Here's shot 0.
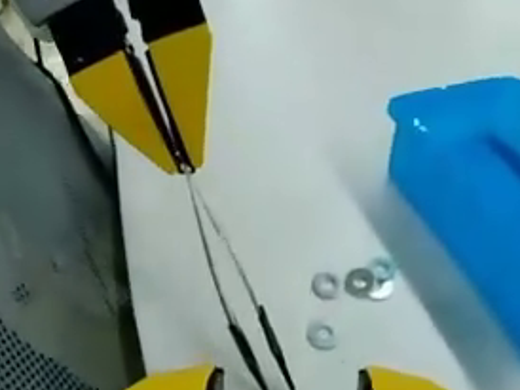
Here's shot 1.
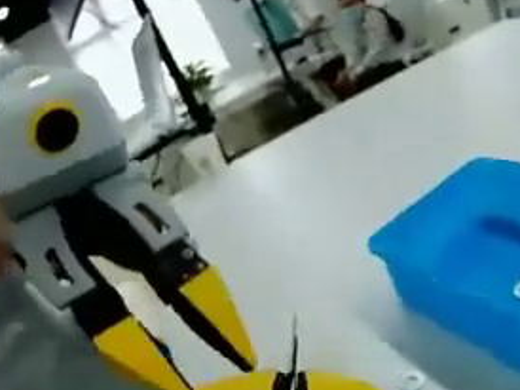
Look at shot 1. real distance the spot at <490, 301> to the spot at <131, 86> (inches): 172.7
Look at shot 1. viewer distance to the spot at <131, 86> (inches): 161.3
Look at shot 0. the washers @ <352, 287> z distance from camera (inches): 7.5
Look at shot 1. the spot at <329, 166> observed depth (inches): 21.8
